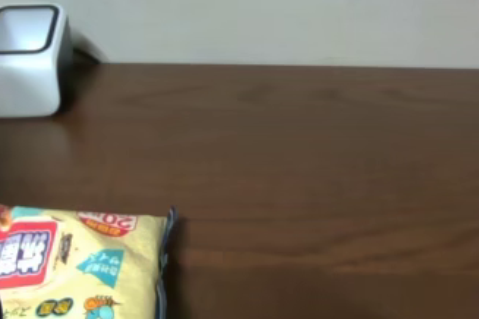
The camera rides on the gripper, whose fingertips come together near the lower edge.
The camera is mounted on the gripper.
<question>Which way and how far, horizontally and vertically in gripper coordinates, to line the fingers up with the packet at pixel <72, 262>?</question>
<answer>left by 8.8cm / down by 9.8cm</answer>
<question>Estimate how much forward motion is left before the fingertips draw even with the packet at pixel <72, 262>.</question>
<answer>~13.5cm</answer>
